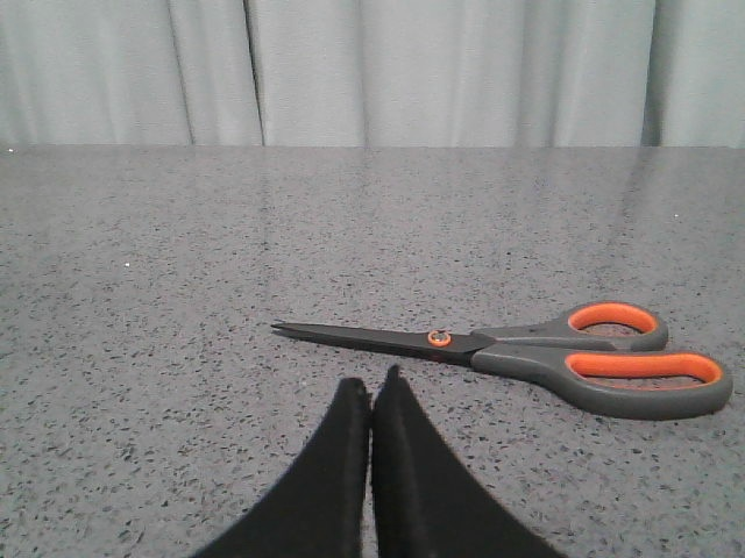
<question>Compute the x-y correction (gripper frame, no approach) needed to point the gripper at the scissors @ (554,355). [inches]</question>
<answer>Move the gripper 3.2 inches to the right and 2.2 inches down.</answer>
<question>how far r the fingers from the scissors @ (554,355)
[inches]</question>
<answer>The gap is 6.1 inches.</answer>
